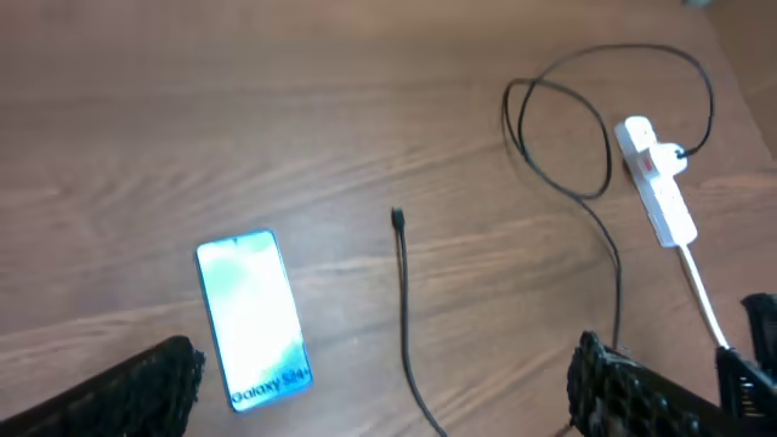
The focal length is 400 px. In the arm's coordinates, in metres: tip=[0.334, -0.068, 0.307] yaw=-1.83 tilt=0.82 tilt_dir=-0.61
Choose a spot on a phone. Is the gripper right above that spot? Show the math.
Phone: pixel (251, 310)
Spot straight below the gripper: (274, 344)
Gap right in the image: about -0.024 m
Gap up in the image: about 0.032 m
Image right, in the arm's axes = (cos(yaw), sin(yaw)) = (cos(-1.83), sin(-1.83)) = (-0.256, -0.967)
Image up, in the arm's axes = (-sin(yaw), cos(yaw)) = (0.967, -0.256)
Move = gap right * image right + gap up * image up = -0.024 * (-0.256, -0.967) + 0.032 * (0.967, -0.256) = (0.037, 0.015) m
New position = tip + move = (0.334, -0.068) + (0.037, 0.015) = (0.371, -0.053) m
Distance to move = sqrt(0.037^2 + 0.015^2) = 0.040 m
Lined up (within 0.02 m)? 0.040 >= 0.02, so no
